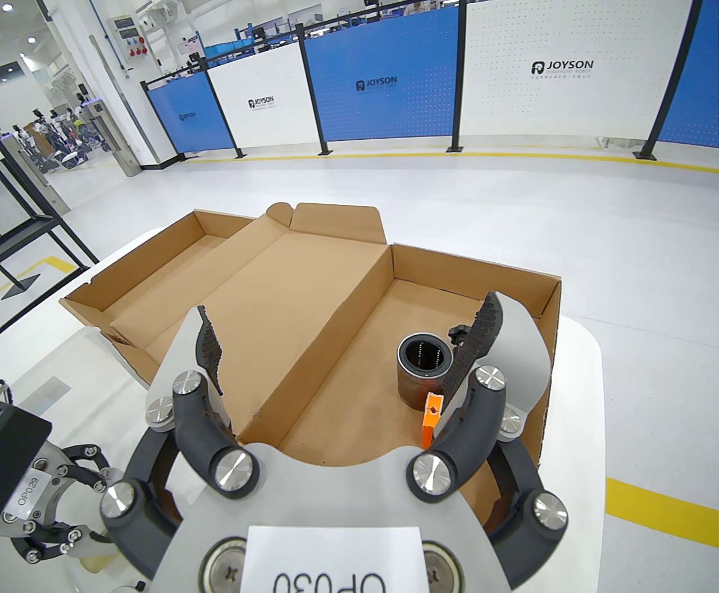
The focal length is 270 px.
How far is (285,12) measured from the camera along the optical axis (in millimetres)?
3286

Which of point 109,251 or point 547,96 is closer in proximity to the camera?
point 547,96

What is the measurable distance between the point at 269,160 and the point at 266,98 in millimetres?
648

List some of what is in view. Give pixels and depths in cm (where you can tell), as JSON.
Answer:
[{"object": "dark cylinder", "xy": [422, 371], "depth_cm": 24.3}, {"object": "open cardboard box", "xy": [472, 276], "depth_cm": 35.7}, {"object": "black knob", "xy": [459, 333]}]

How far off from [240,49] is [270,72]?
45.4 centimetres

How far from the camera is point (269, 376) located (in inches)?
10.97

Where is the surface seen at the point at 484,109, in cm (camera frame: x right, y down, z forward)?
(120.2, -155.5, 211.2)

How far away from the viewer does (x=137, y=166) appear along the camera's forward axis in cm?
424.0

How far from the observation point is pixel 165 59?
3.916 metres

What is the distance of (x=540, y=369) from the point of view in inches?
3.12

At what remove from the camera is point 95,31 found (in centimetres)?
311.0

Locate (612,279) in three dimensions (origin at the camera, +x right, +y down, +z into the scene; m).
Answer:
(1.209, -0.077, 1.104)

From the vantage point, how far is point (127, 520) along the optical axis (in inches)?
2.42

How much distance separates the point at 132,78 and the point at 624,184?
5.642 meters

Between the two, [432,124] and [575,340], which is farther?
[432,124]

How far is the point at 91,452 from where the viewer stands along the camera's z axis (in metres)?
0.241

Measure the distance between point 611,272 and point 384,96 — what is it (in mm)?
2280
